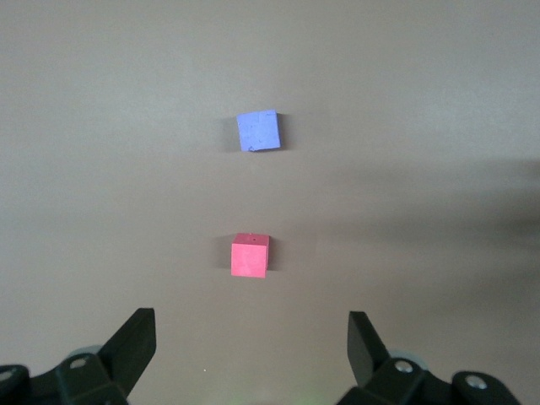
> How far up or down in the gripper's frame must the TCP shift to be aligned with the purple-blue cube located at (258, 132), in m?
You'd move 0.148 m up.
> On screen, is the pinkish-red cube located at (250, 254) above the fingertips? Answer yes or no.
Yes.
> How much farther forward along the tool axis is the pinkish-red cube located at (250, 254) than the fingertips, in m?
Approximately 0.391 m.
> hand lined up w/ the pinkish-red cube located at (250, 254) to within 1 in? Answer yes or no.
no
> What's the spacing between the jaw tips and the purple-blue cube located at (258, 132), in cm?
It measures 39.5 cm.
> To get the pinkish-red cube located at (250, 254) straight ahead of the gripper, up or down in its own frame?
Go down.
